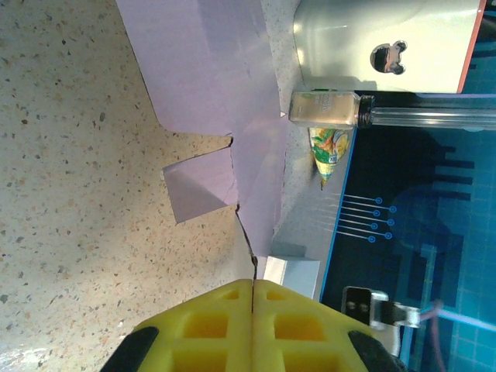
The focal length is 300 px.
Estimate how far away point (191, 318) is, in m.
0.069
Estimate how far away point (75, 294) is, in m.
0.177
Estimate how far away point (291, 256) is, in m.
0.517
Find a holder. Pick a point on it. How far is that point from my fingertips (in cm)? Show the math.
Where the fingertips would meet: pixel (252, 296), depth ≈ 9.3 cm
Holder: pixel (387, 46), depth ≈ 35.8 cm
Forward = object depth − fingertip depth = 35.8 − 9.3 = 26.5 cm
Right of the fingertips ≈ 16.6 cm
Down from the fingertips ≈ -20.0 cm
Distance = √(forward² + right² + down²) = √(26.5² + 16.6² + (-20.0)²) = 37.1 cm
